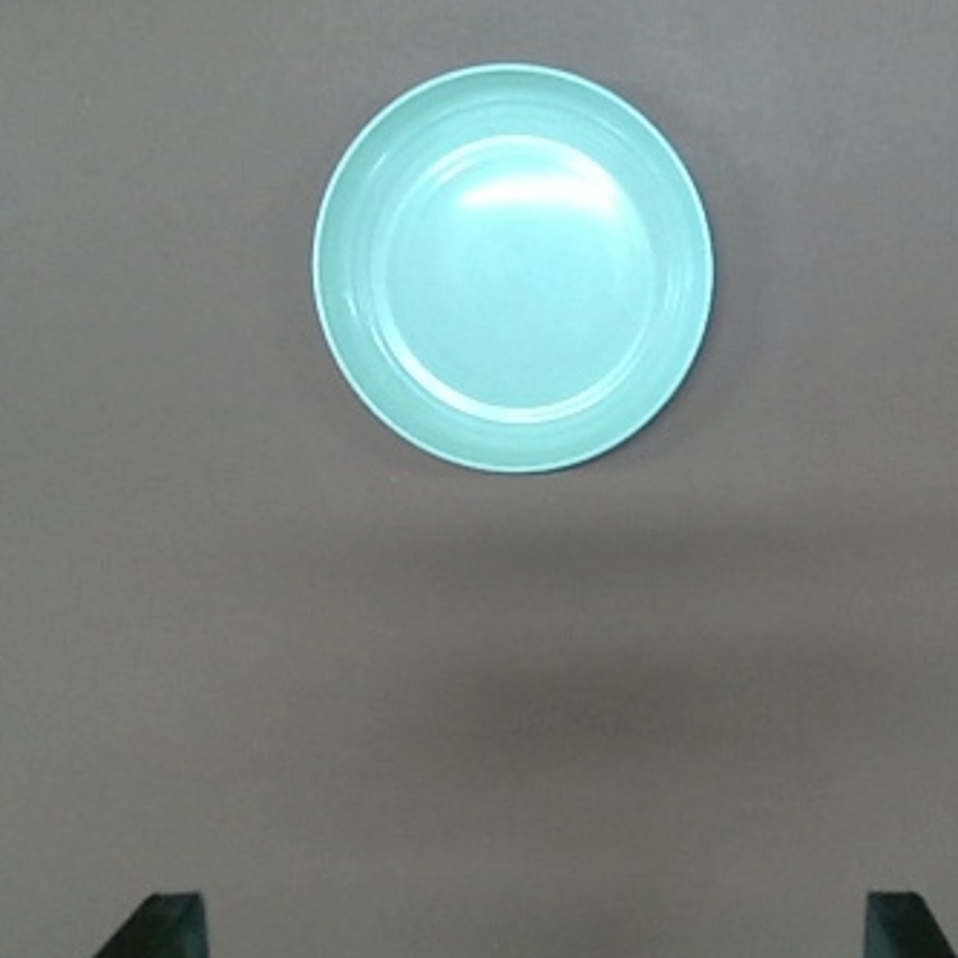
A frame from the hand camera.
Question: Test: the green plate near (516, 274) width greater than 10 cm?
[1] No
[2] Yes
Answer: 2

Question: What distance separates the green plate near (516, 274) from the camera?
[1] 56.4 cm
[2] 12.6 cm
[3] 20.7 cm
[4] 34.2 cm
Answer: 1

